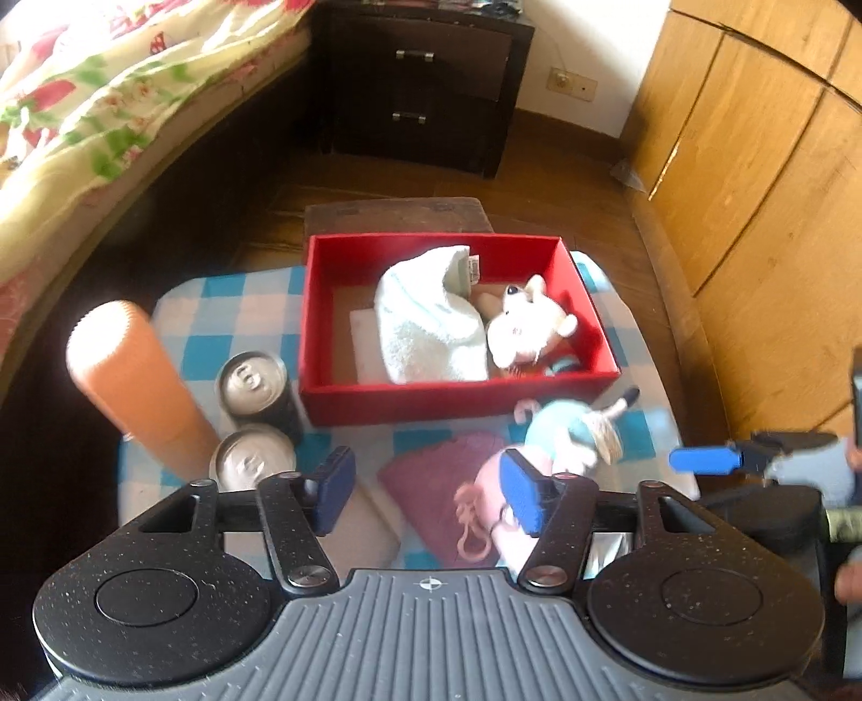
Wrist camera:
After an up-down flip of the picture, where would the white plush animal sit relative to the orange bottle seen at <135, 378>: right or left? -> right
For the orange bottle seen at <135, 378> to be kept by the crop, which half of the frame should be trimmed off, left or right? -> right
